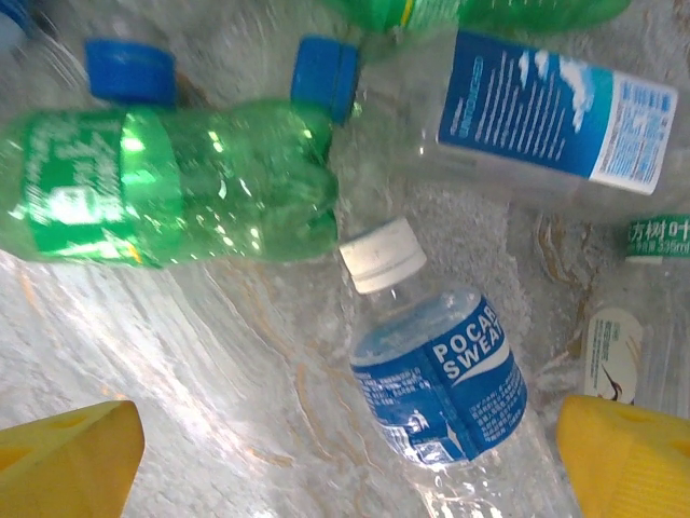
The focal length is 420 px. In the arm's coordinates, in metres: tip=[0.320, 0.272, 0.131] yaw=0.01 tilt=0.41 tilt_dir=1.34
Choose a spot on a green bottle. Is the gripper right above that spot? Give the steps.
Green bottle: pixel (173, 183)
Where the gripper would land: (325, 323)
Gap right in the image ≈ -0.051 m
Gap up in the image ≈ 0.059 m
Image right, in the arm's axes = (cos(yaw), sin(yaw)) = (cos(0.01), sin(0.01)) = (1.000, 0.010)
Image up, in the arm's axes = (-sin(yaw), cos(yaw)) = (-0.010, 1.000)
Move = gap right × image right + gap up × image up = -0.051 × (1.000, 0.010) + 0.059 × (-0.010, 1.000) = (-0.052, 0.058) m
New position = tip + move = (0.320, 0.272) + (-0.052, 0.058) = (0.268, 0.330) m
Distance to move = √((-0.052)² + 0.058²) = 0.078 m
Lined up (within 0.02 m)? 0.078 ≥ 0.02, so no
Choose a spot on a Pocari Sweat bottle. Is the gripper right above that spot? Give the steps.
Pocari Sweat bottle: pixel (442, 378)
Where the gripper would land: (325, 323)
Gap right in the image ≈ 0.038 m
Gap up in the image ≈ -0.009 m
Image right, in the arm's axes = (cos(yaw), sin(yaw)) = (cos(0.01), sin(0.01)) = (1.000, 0.010)
Image up, in the arm's axes = (-sin(yaw), cos(yaw)) = (-0.010, 1.000)
Move = gap right × image right + gap up × image up = 0.038 × (1.000, 0.010) + (-0.009) × (-0.010, 1.000) = (0.038, -0.009) m
New position = tip + move = (0.320, 0.272) + (0.038, -0.009) = (0.358, 0.263) m
Distance to move = √(0.038² + (-0.009)²) = 0.039 m
Lined up (within 0.02 m)? 0.039 ≥ 0.02, so no
